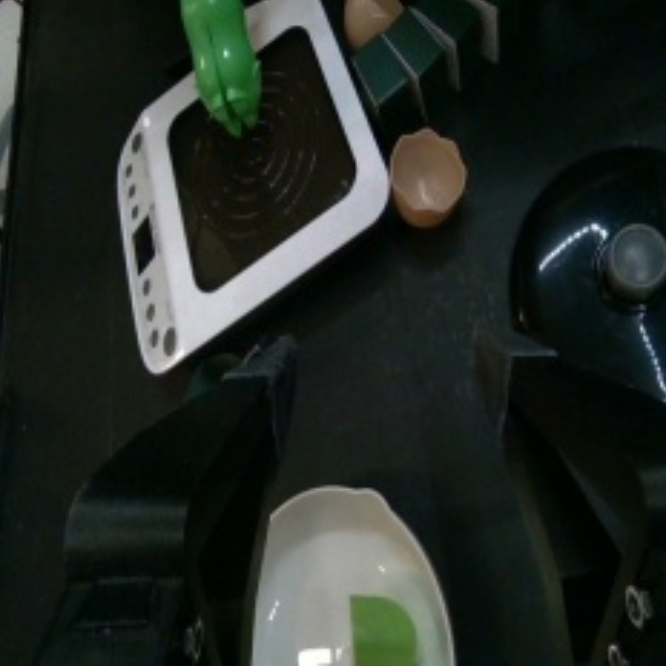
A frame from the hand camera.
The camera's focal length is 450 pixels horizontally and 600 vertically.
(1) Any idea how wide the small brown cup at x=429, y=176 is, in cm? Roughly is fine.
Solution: 4 cm
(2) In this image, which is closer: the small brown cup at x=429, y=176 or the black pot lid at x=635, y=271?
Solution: the black pot lid
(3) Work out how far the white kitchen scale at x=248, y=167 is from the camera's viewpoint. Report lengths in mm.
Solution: 287 mm
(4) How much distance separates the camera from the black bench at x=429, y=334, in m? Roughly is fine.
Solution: 0.26 m
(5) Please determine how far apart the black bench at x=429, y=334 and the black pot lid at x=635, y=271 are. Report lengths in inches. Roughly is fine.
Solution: 4 in
